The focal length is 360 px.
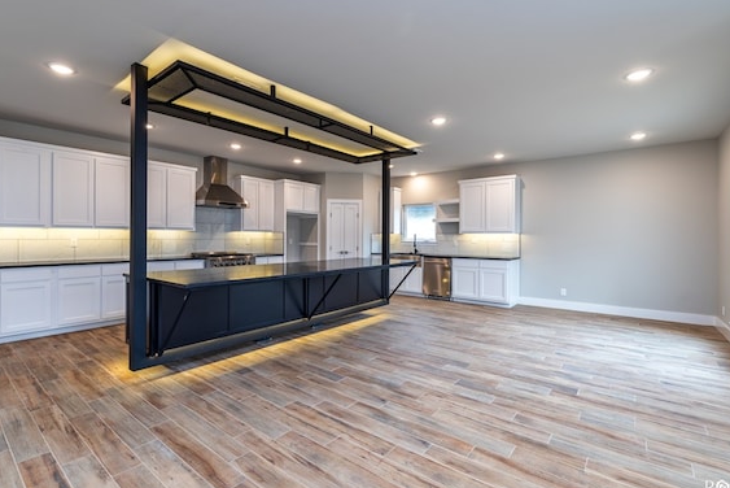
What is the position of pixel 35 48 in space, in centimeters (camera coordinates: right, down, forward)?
(-249, -148, 259)

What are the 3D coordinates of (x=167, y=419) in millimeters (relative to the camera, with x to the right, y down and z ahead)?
(-1327, 1178, 2362)

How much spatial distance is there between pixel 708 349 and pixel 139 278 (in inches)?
231

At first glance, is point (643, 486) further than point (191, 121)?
No

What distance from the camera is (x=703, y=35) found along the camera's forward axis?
258cm

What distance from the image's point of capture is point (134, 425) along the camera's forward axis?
2.28 metres

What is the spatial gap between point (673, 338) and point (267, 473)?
200 inches

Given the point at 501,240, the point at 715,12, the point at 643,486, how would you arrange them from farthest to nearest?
the point at 501,240
the point at 715,12
the point at 643,486

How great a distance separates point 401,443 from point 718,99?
14.8 feet

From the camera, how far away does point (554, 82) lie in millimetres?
3312

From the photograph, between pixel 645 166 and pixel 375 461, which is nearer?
pixel 375 461

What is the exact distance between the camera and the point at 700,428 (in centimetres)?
246

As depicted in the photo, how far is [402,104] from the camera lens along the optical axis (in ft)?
12.6

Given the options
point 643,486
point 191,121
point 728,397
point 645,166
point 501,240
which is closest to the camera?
point 643,486

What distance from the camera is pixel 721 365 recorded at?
367 centimetres

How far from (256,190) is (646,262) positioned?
6545 millimetres

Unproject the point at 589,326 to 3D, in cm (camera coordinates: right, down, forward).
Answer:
(308, 114, 513)

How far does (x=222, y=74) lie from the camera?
314 centimetres

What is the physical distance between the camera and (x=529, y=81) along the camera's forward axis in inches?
129

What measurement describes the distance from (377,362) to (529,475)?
178 centimetres

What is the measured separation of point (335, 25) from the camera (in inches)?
93.8

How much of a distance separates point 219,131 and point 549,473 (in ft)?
15.6

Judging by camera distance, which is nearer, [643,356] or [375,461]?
[375,461]
